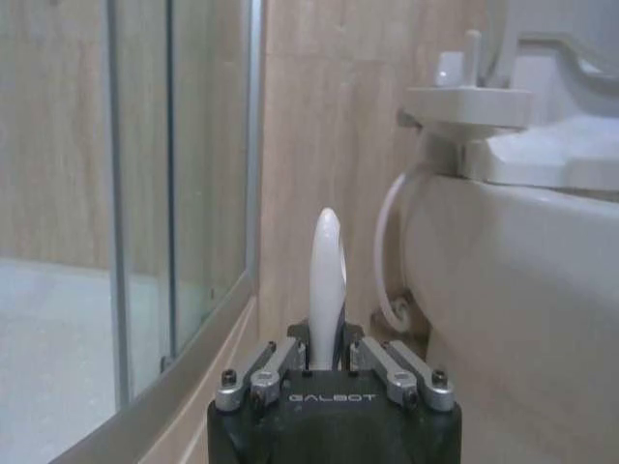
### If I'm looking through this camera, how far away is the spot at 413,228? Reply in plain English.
In this image, the depth of the spot at 413,228 is roughly 58.6 cm.

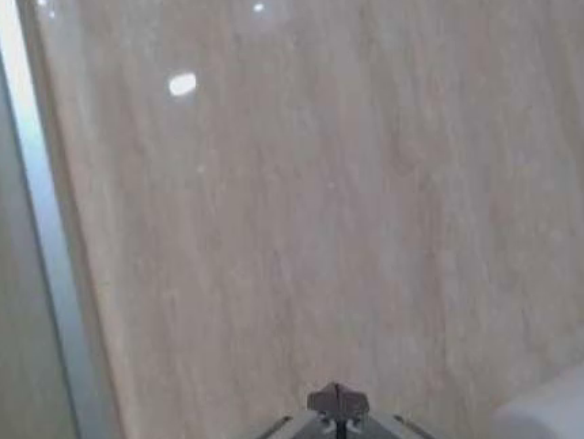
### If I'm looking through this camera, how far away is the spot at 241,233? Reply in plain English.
In this image, the depth of the spot at 241,233 is roughly 47.0 cm.

